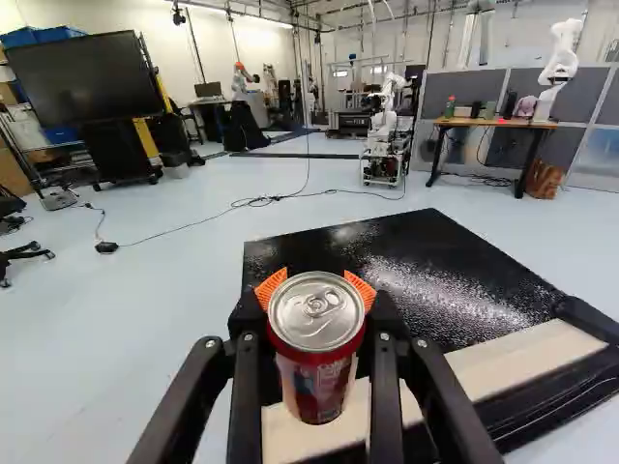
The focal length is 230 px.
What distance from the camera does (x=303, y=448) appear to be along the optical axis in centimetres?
21.4

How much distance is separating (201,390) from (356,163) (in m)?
4.072

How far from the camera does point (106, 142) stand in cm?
316.8

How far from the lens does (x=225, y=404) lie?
929 mm

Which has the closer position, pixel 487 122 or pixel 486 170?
pixel 487 122

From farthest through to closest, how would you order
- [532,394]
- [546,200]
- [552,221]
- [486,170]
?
1. [486,170]
2. [546,200]
3. [552,221]
4. [532,394]

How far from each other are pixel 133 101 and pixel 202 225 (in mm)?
2026

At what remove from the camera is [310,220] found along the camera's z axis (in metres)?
2.273

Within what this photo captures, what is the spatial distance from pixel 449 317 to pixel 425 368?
24.8 centimetres

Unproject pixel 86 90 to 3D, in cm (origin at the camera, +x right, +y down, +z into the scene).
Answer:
(-279.7, -183.2, 267.2)

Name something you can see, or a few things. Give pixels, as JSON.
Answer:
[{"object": "red cylindrical metal can", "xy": [313, 382]}]

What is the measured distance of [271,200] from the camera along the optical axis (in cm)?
275.5

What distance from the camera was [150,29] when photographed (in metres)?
4.681

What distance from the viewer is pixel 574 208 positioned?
2.198 meters

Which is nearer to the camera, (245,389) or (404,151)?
(245,389)

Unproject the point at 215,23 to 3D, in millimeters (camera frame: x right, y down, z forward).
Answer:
(-2559, -5387, 5554)

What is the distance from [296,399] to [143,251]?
92.21 inches

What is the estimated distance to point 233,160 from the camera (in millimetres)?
4502
